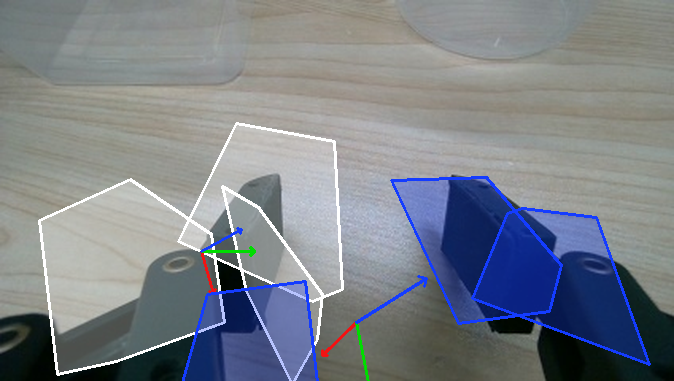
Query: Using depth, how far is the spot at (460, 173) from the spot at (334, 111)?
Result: 5.2 centimeters
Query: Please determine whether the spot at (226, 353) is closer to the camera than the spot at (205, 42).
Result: Yes
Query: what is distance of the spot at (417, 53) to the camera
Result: 15.2 centimeters
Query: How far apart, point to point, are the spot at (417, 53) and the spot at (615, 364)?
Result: 13.6 centimeters
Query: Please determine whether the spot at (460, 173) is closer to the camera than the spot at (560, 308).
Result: No
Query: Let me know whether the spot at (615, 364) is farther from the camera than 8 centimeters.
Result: No
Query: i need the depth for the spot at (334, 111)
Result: 13.5 centimeters
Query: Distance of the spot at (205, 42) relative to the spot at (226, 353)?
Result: 13.0 centimeters
